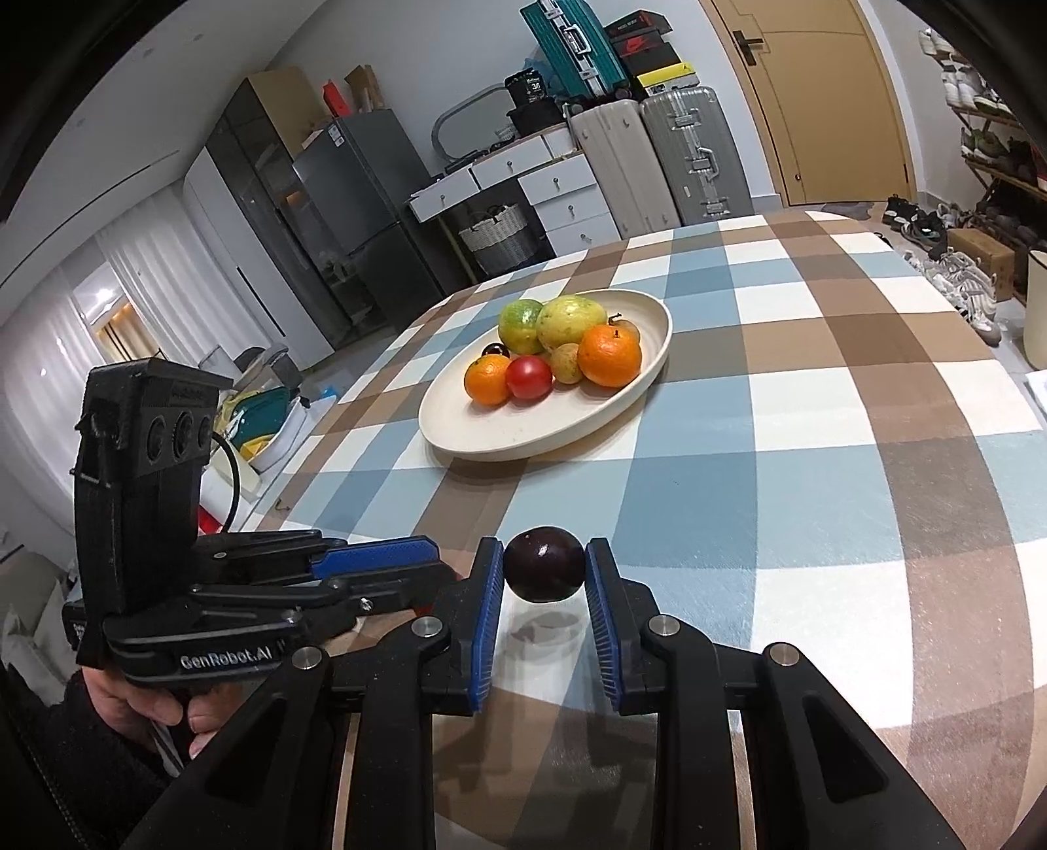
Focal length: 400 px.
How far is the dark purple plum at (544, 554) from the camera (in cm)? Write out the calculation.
Physical span: about 2.4 cm
Edges: (544, 526), (544, 603)
Apparent span = 603 - 526 = 77 px
Depth = focal length * physical span / apparent span = 400 * 2.4 / 77 = 12.5 cm
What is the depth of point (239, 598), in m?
0.100
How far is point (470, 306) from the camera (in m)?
0.579
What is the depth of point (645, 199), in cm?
159.5
